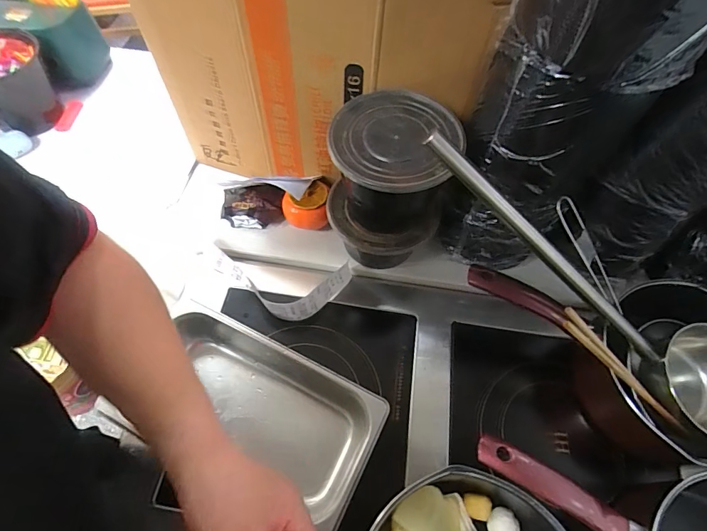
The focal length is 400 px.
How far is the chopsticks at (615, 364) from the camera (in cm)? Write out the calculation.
Opposite edges: (564, 311), (682, 430)
Real size ≈ 20.7 cm
Apparent size = √((682 − 564)² + (430 − 311)²) = 168 px
Depth = focal length × real size ÷ apparent size = 400 × 20.7 ÷ 168 = 49.3 cm
